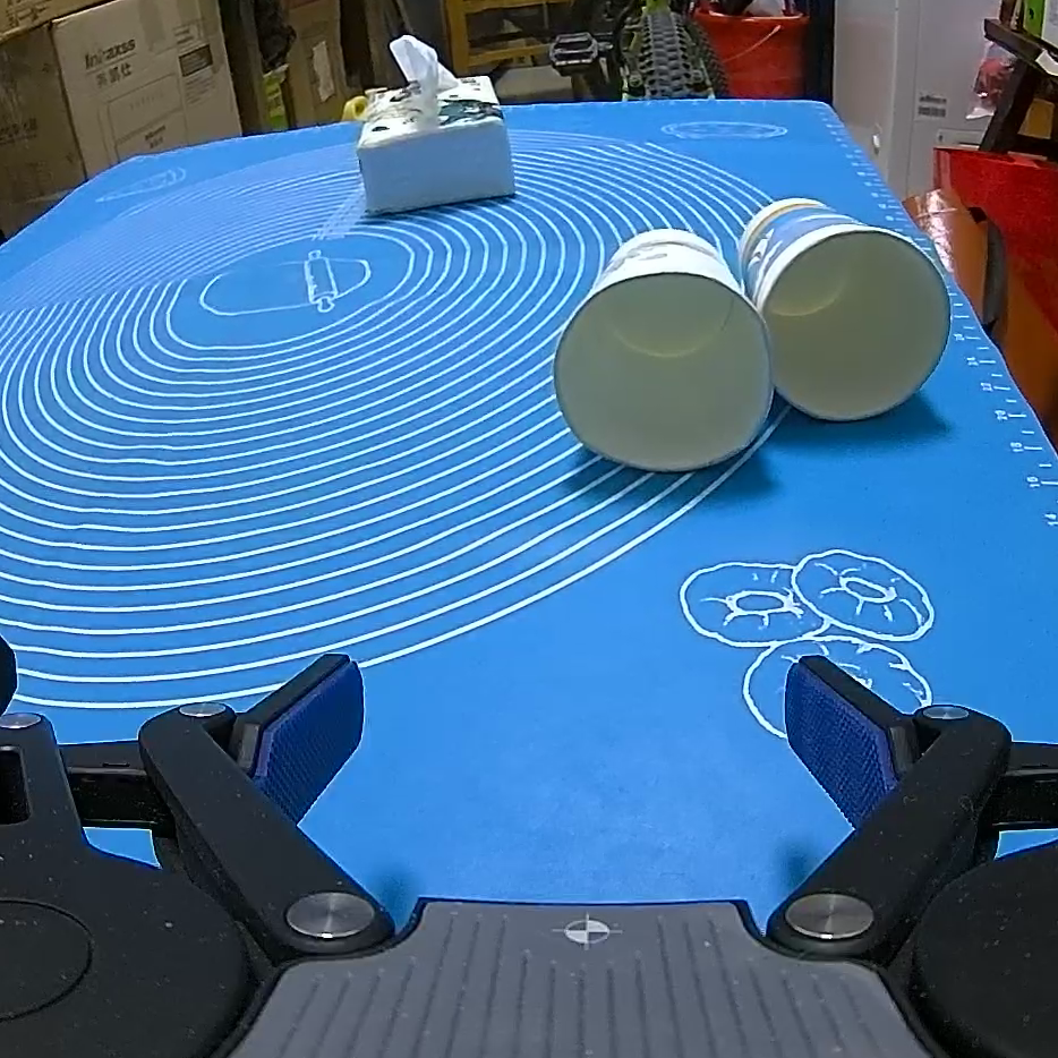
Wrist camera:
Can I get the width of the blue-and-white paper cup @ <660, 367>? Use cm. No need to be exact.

About 7 cm

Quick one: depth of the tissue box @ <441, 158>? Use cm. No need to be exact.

About 46 cm

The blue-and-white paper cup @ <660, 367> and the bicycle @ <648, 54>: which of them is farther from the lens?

The bicycle

